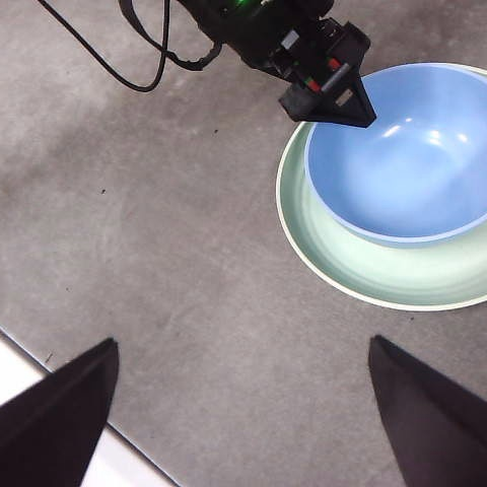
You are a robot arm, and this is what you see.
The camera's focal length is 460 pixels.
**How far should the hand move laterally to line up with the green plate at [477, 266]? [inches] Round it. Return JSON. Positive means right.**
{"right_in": 6}

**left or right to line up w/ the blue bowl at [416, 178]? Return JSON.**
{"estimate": "right"}

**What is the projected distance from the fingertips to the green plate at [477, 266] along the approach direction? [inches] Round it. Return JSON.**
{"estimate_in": 7}

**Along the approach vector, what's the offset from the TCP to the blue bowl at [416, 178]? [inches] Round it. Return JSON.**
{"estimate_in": 9}

